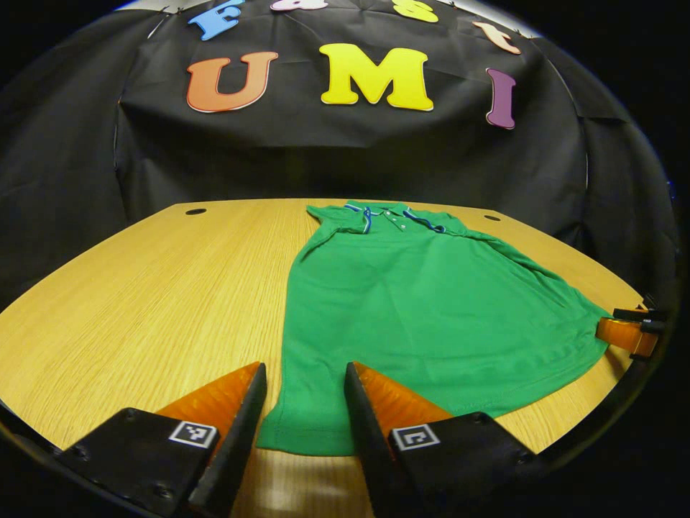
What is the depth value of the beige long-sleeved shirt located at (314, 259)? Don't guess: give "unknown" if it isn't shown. unknown
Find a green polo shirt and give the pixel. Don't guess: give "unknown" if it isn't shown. (424, 303)
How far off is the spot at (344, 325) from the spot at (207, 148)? 69.7 cm
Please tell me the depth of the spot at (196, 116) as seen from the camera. 46.1 cm
